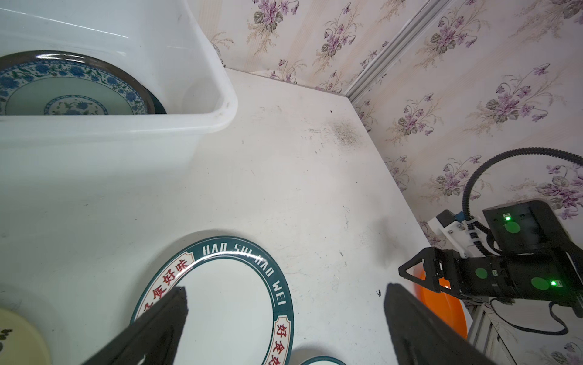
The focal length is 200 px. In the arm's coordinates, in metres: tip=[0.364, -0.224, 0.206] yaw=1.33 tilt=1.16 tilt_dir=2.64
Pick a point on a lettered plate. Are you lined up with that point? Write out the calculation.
Lettered plate: at (240, 320)
Spot straight below the gripper: (203, 318)
Gap right in the picture ≈ 0.042 m
Gap up in the picture ≈ 0.000 m
Picture right, in the arm's axes = (cos(yaw), sin(yaw)) = (cos(1.33), sin(1.33)) = (0.238, 0.971)
Picture up, in the arm's axes = (-sin(yaw), cos(yaw)) = (-0.971, 0.238)
Move = gap right · picture right + gap up · picture up = 0.042 · (0.238, 0.971) + 0.000 · (-0.971, 0.238) = (0.010, 0.041) m
Target = tip + move = (0.364, -0.224) + (0.010, 0.041) = (0.374, -0.183) m
Distance to move = √(0.010² + 0.041²) = 0.042 m
Lined up (within 0.02 m)? 0.042 ≥ 0.02, so no
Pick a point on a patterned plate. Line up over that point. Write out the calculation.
Patterned plate: at (51, 82)
Spot straight below the gripper: (203, 318)
Gap right in the picture ≈ -0.228 m
Gap up in the picture ≈ 0.214 m
Picture right, in the arm's axes = (cos(yaw), sin(yaw)) = (cos(1.33), sin(1.33)) = (0.238, 0.971)
Picture up, in the arm's axes = (-sin(yaw), cos(yaw)) = (-0.971, 0.238)
Move = gap right · picture right + gap up · picture up = -0.228 · (0.238, 0.971) + 0.214 · (-0.971, 0.238) = (-0.262, -0.170) m
Target = tip + move = (0.364, -0.224) + (-0.262, -0.170) = (0.102, -0.394) m
Distance to move = √((-0.262)² + (-0.170)²) = 0.312 m
Already lined up (within 0.02 m)? 0.312 ≥ 0.02, so no
